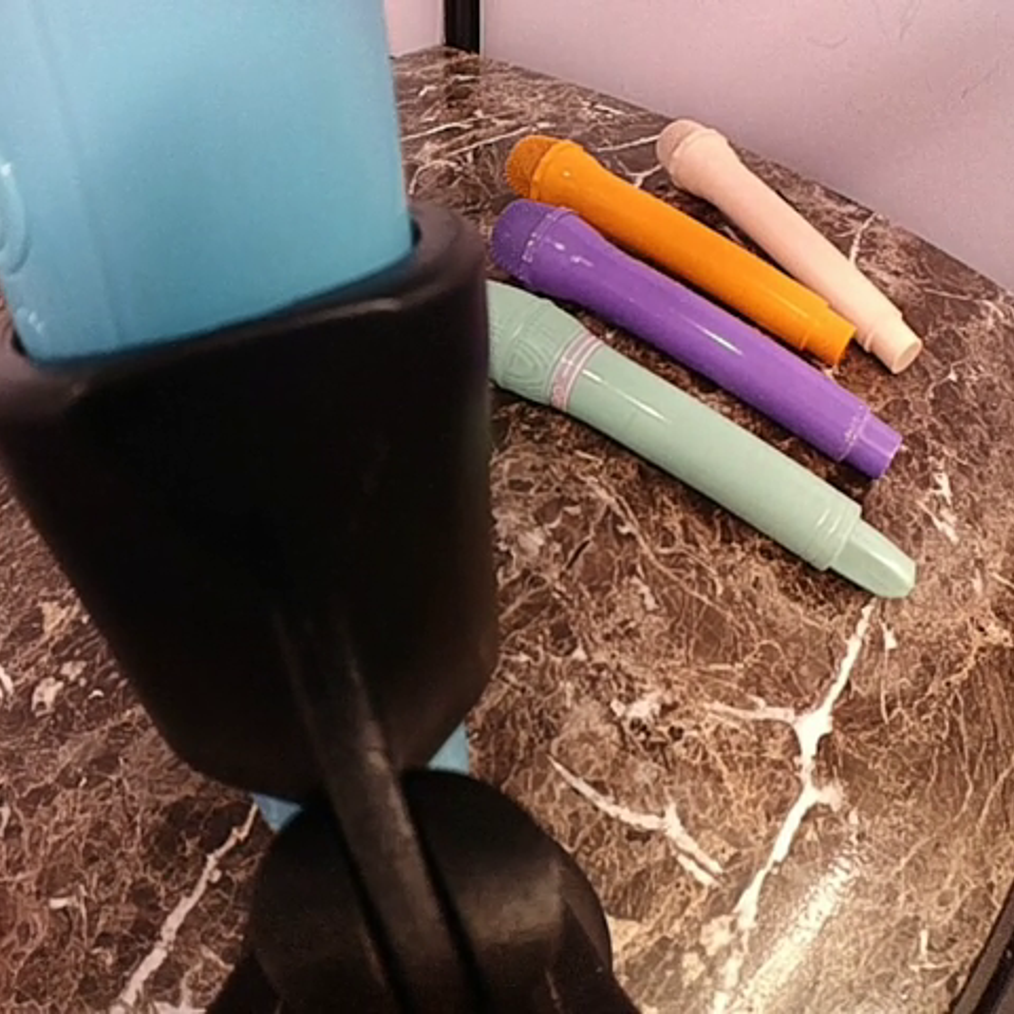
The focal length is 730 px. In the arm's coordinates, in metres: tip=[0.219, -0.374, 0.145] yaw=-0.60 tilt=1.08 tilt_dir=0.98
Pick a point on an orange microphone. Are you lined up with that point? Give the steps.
Orange microphone: at (552, 170)
Going straight down, the gripper lands at: (418, 893)
Error right in the picture ≈ 0.085 m
Error up in the picture ≈ 0.384 m
Picture right, in the arm's axes = (cos(yaw), sin(yaw)) = (cos(-0.60), sin(-0.60)) = (0.825, -0.565)
Picture up, in the arm's axes = (-sin(yaw), cos(yaw)) = (0.565, 0.825)
Move = error right × picture right + error up × picture up = 0.085 × (0.825, -0.565) + 0.384 × (0.565, 0.825) = (0.287, 0.269) m
Target = tip + move = (0.219, -0.374) + (0.287, 0.269) = (0.506, -0.105) m
Length of the move = √(0.287² + 0.269²) = 0.393 m
Lined up (within 0.02 m)? 0.393 ≥ 0.02, so no
